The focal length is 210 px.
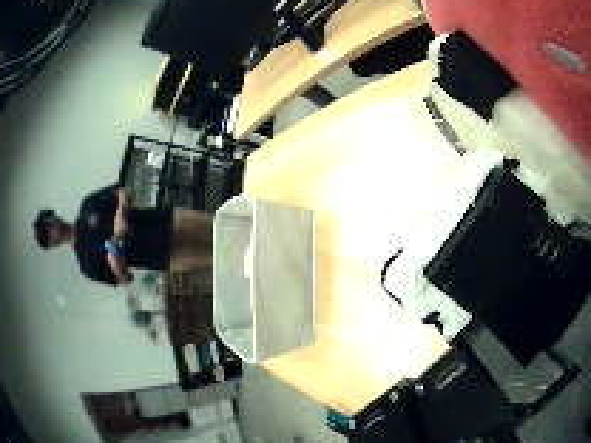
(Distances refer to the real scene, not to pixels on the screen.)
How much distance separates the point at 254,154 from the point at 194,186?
1.983 meters

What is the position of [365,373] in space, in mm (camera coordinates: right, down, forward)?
(125, 304, 351)

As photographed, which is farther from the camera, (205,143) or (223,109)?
(205,143)

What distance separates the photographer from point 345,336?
15.74 inches

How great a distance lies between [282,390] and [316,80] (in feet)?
7.733

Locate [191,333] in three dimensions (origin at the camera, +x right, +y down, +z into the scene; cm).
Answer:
(-115.0, 116.3, 205.7)

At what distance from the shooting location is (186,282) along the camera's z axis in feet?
6.897

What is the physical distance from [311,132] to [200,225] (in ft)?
3.738

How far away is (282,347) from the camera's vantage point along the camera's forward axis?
0.410 metres

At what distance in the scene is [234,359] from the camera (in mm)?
2429

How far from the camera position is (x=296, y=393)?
1591 mm

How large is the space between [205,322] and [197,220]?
1365mm

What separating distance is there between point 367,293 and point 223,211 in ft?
1.357

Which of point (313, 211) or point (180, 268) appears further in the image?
point (180, 268)

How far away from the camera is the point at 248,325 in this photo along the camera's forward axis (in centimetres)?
58.9

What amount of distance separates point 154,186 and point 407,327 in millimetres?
2787

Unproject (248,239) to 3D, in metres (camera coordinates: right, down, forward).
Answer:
(-0.138, 0.053, 0.630)

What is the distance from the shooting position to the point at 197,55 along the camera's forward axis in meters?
0.631

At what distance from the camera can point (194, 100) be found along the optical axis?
2478mm

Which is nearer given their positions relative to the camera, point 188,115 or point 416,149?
point 416,149

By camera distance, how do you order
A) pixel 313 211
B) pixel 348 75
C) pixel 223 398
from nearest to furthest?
pixel 313 211 → pixel 348 75 → pixel 223 398

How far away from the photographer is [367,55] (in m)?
0.714

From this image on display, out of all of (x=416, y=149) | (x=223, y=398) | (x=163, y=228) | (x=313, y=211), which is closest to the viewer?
(x=416, y=149)
